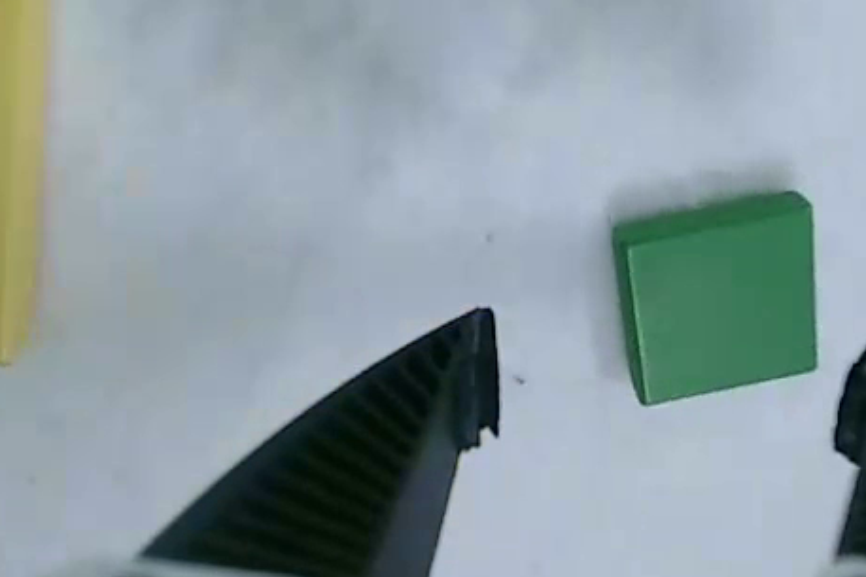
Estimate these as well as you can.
- Grasp planning: width of the green square in centimetres? Round it.
= 4
